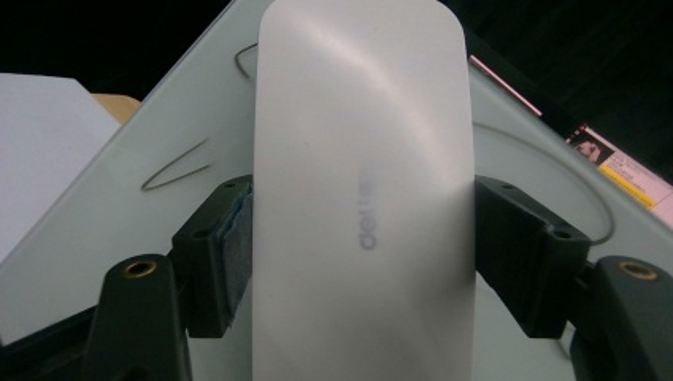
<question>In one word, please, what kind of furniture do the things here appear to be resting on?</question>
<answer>Table</answer>
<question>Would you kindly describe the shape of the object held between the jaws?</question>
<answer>It is a long rectangle with rounded corners.</answer>
<question>What is the distance between the camera and point 272,311 (centimetres)? Leave out the unit.</question>
<answer>9</answer>
<question>Depth estimate for the spot located at 119,207, please. Give it in centimetres. Leave out the unit.</question>
<answer>14</answer>
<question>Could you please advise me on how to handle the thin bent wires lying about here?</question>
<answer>Pick them up gently by the middle, keeping clear of the ends in case they are sharp.</answer>
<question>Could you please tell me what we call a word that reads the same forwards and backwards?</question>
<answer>A palindrome</answer>
